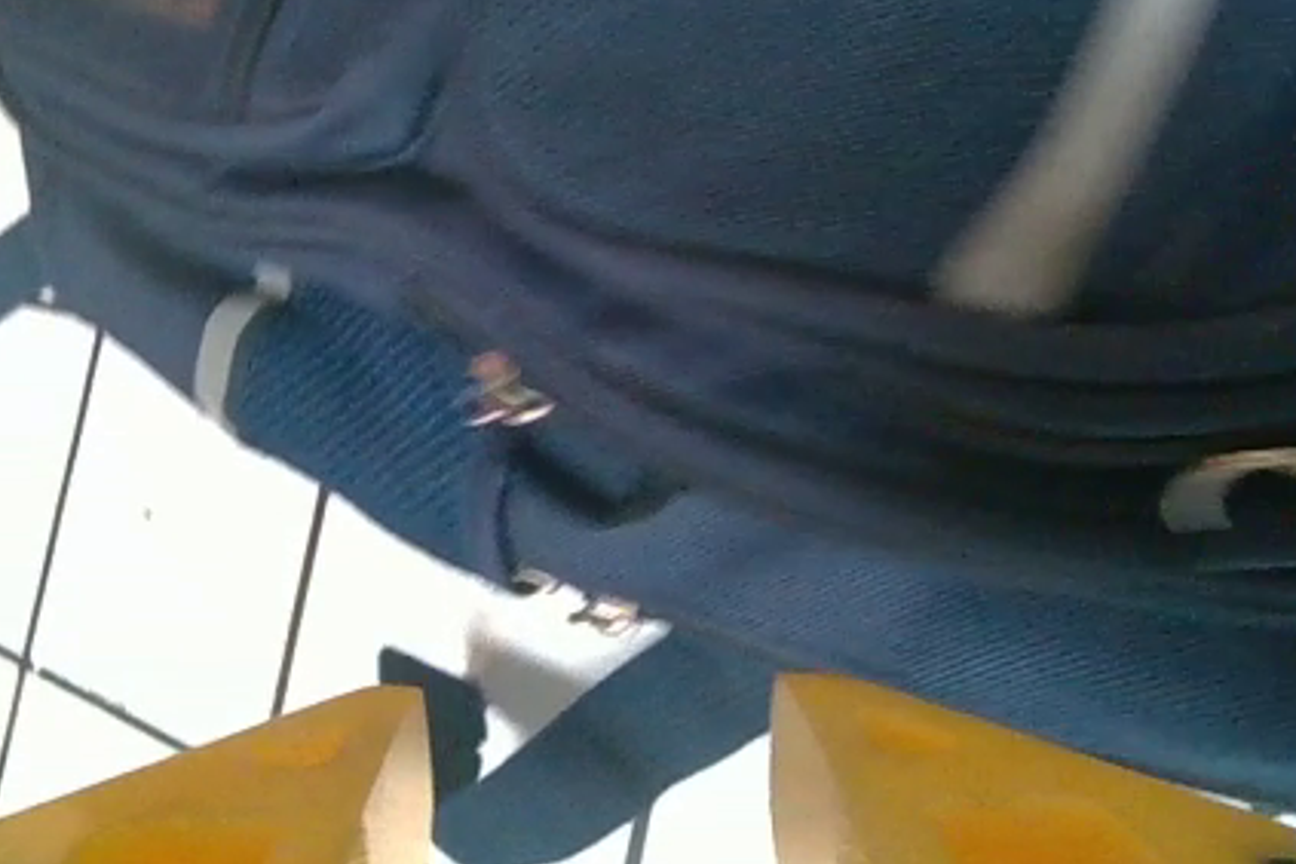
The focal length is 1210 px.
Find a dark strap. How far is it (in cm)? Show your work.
Pixel: (681, 709)
Endpoints: (570, 706), (642, 812)
Apparent size = sqrt((642 - 570)^2 + (812 - 706)^2) = 128 px
Actual size: about 2.4 cm
Depth = focal length * actual size / apparent size = 1210 * 2.4 / 128 = 22.7 cm
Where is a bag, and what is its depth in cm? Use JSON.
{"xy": [819, 96], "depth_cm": 14.4}
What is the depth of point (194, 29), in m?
0.236
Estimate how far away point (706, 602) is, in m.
0.177
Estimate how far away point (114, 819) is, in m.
0.071
